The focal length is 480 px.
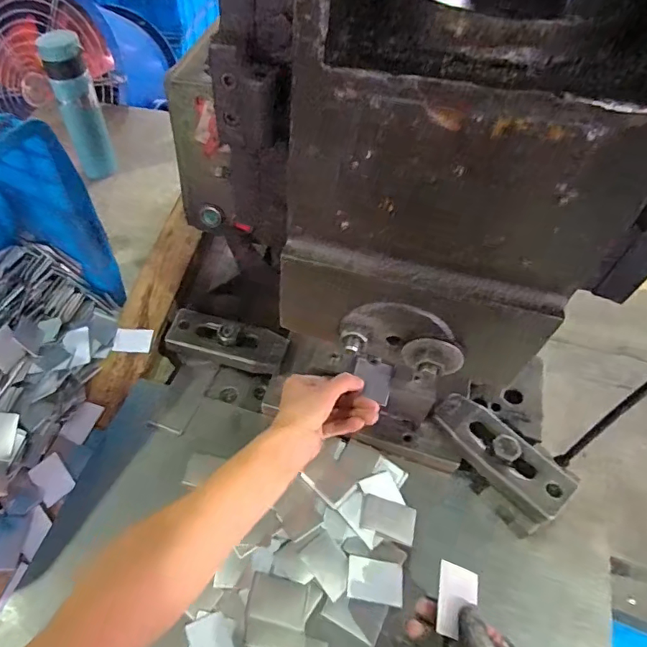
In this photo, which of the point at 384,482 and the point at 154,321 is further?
the point at 154,321

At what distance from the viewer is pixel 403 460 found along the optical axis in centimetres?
50.5

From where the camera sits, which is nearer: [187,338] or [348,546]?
[348,546]

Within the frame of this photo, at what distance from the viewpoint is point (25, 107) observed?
1.041m

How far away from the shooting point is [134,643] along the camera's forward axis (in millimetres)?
276

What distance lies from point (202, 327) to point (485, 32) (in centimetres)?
41.3

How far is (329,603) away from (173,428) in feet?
0.743

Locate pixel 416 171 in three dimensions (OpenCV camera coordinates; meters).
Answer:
(0.043, -0.075, 0.251)

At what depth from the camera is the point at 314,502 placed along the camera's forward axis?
0.467 m

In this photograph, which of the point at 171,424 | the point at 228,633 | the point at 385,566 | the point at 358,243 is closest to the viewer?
the point at 358,243

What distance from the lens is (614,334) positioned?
1.754m

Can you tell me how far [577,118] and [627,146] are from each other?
0.079ft

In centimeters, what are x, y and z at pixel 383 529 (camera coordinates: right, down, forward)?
(5.2, 19.3, 46.4)

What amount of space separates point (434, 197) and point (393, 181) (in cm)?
2.2

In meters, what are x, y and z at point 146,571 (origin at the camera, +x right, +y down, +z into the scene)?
(-0.114, 0.159, 0.292)

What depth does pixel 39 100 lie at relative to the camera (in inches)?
40.94

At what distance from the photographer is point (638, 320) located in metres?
1.723

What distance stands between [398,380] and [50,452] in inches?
14.58

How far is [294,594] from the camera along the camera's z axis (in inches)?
16.53

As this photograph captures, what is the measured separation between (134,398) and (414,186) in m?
0.399

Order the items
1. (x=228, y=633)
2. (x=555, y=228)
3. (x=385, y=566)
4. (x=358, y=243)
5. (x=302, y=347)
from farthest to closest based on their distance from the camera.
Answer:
(x=302, y=347), (x=385, y=566), (x=228, y=633), (x=358, y=243), (x=555, y=228)

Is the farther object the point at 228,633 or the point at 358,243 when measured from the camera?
the point at 228,633

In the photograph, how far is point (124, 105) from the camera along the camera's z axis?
1006mm
